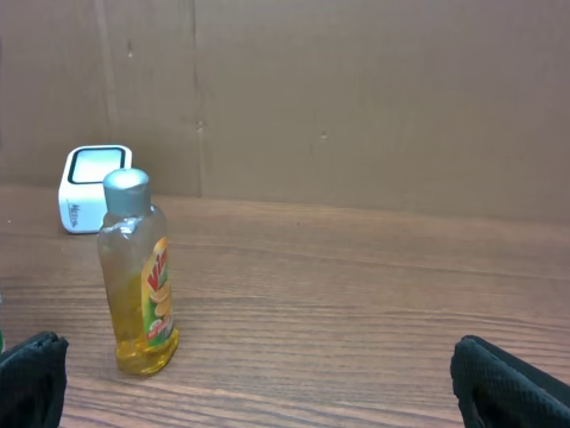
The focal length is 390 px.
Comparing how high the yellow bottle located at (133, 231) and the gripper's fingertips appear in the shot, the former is higher.
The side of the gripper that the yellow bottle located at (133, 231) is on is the left.
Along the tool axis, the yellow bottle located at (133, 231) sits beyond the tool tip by 168 millimetres.
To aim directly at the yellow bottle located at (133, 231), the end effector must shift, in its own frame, down.
